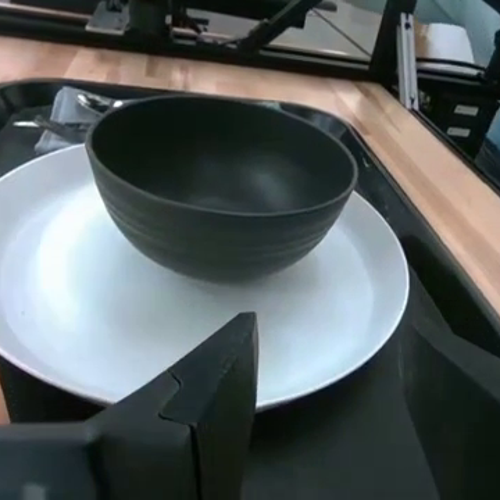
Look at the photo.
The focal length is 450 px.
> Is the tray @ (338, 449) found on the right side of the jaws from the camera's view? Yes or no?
Yes.
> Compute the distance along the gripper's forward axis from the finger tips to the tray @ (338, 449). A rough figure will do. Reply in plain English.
Ignoring sideways offset, the tray @ (338, 449) is ahead of the fingertips along the approach axis by 8 cm.
